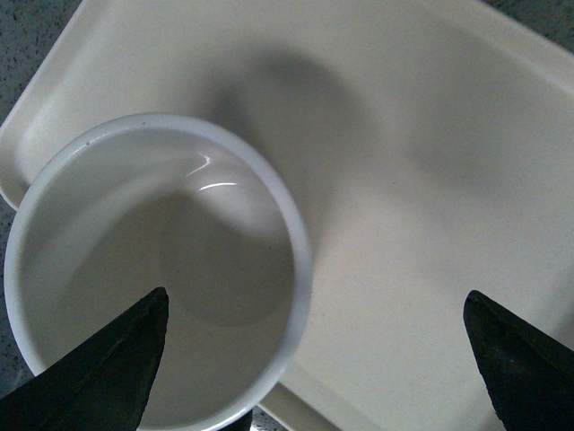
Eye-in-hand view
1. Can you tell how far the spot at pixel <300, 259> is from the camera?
About 9.5 cm.
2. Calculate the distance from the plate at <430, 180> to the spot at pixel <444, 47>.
Close to 6.5 cm.
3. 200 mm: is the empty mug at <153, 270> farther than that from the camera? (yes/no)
No
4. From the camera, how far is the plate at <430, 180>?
Depth: 16.8 cm.
